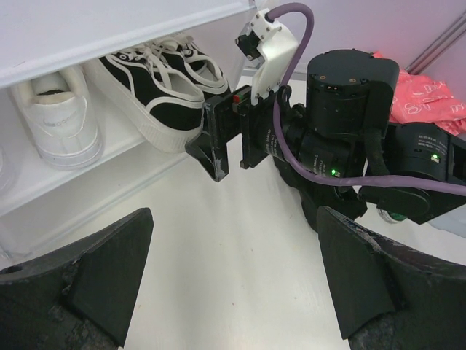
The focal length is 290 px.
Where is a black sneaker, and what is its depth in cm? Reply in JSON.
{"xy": [162, 102], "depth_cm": 35.6}
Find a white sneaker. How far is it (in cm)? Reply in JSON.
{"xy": [52, 101], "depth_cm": 27.5}
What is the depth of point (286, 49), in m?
0.265
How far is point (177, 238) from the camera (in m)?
0.506
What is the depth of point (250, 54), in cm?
26.7
